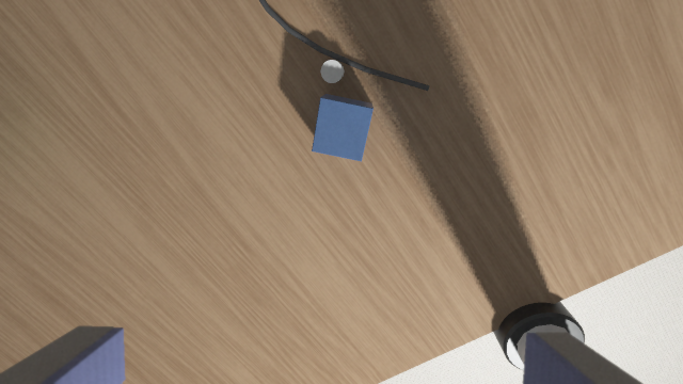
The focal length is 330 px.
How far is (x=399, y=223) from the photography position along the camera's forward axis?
0.35 metres

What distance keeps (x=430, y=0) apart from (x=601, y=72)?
0.17m

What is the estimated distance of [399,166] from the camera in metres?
0.33

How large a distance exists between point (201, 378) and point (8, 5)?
1.553 ft

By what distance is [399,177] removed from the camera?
337mm

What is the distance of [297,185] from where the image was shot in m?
0.35

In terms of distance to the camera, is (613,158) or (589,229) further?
(589,229)

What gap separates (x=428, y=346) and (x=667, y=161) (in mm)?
318

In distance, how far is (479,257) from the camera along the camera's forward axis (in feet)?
1.19

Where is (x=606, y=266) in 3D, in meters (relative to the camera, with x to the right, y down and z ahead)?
(0.290, 0.081, 0.358)

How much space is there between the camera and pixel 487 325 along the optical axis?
0.40 metres

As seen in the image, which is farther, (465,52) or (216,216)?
(216,216)

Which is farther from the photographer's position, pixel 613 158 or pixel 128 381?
pixel 128 381

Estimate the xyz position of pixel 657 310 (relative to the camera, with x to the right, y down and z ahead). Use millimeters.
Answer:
(1128, 424, 1165)

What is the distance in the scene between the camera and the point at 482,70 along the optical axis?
29.7 cm

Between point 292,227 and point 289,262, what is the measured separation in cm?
4.6

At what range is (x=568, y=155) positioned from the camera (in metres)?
0.32
